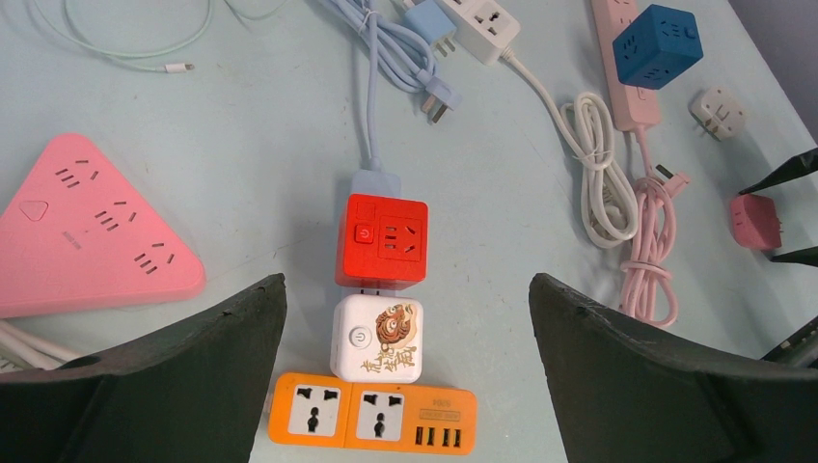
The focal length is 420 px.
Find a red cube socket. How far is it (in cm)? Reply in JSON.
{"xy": [384, 222], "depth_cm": 29.5}
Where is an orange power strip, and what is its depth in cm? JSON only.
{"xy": [410, 419], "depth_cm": 32.0}
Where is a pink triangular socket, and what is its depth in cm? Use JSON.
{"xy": [95, 255], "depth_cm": 28.5}
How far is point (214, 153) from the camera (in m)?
0.362
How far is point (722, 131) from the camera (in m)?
0.522
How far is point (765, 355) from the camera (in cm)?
46.8
